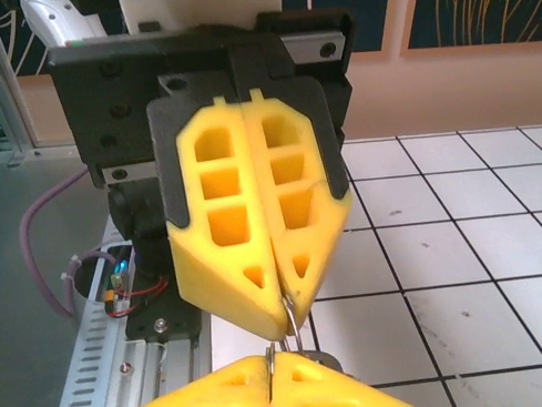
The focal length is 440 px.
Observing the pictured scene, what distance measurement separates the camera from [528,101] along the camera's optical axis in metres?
0.77

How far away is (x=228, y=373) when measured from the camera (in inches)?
3.16

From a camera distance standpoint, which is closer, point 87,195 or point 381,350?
point 381,350

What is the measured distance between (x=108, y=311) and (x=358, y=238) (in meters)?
0.29

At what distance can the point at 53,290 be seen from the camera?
463mm

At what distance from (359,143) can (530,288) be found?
0.32m

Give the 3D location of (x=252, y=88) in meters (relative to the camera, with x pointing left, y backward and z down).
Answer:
(0.006, -0.130, -0.034)

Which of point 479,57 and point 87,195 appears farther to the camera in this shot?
point 479,57

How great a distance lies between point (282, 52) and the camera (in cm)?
13.9

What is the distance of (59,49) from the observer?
0.424 ft

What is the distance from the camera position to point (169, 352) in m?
0.40

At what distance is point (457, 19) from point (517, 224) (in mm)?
340

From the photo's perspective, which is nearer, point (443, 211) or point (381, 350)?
point (381, 350)

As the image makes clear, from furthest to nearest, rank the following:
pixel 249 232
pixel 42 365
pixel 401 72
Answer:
pixel 401 72, pixel 42 365, pixel 249 232

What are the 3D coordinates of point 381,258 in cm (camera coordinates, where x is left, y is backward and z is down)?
(-12.4, -49.0, 6.2)

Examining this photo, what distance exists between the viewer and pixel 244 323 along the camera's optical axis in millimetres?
117

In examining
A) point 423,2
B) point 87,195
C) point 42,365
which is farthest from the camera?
point 423,2

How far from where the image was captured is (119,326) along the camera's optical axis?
1.382 ft

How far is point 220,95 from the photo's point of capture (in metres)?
0.13

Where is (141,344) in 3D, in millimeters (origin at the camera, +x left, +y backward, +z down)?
(122, -404, 133)

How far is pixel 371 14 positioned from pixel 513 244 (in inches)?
15.08

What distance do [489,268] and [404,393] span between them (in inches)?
7.39

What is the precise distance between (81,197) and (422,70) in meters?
0.56
